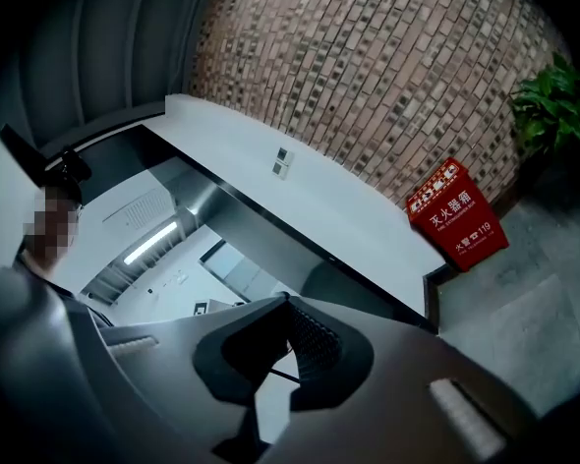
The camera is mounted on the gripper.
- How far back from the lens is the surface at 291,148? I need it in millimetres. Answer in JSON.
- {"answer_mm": 791}
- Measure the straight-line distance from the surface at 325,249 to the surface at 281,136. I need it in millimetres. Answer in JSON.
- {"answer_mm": 765}
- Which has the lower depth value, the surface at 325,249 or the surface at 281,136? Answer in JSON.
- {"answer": "surface at 325,249"}
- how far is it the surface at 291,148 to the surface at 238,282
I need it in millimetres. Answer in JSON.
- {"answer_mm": 3082}
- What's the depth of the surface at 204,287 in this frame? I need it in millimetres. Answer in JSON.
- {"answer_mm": 2878}
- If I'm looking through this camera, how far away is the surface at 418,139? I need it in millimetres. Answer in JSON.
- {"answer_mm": 546}
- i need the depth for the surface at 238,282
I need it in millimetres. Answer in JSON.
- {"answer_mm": 3150}
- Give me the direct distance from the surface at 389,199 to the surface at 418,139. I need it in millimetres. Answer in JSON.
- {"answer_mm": 389}
